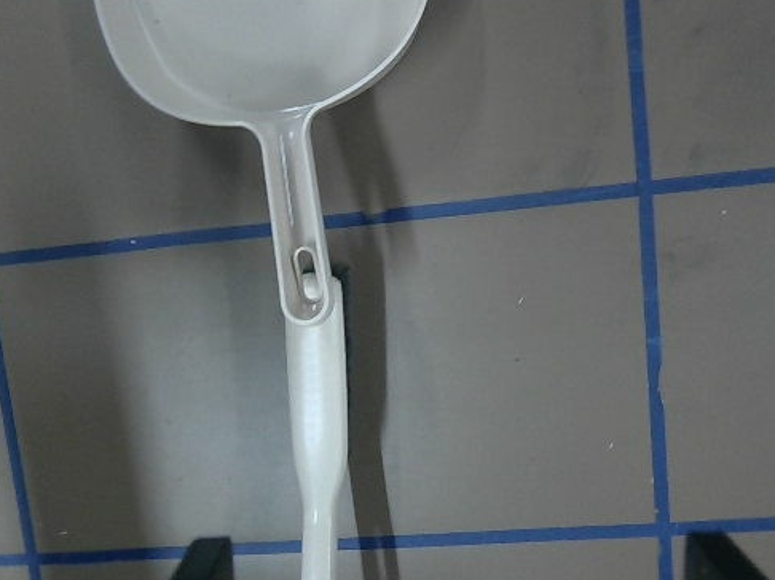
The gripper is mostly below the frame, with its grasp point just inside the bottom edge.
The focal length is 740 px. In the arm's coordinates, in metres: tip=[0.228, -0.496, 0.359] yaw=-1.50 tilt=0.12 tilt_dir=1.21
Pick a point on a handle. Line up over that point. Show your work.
Handle: pixel (314, 348)
Spot straight below the gripper: (479, 340)
Gap right in the image ≈ -0.104 m
Gap up in the image ≈ 0.003 m
Image right, in the arm's axes = (cos(yaw), sin(yaw)) = (cos(-1.50), sin(-1.50)) = (0.071, -0.997)
Image up, in the arm's axes = (-sin(yaw), cos(yaw)) = (0.997, 0.071)
Move = gap right × image right + gap up × image up = -0.104 × (0.071, -0.997) + 0.003 × (0.997, 0.071) = (-0.004, 0.104) m
New position = tip + move = (0.228, -0.496) + (-0.004, 0.104) = (0.224, -0.392) m
Distance to move = √((-0.004)² + 0.104²) = 0.104 m
Lined up before moving (within 0.02 m)? 0.104 ≥ 0.02, so no
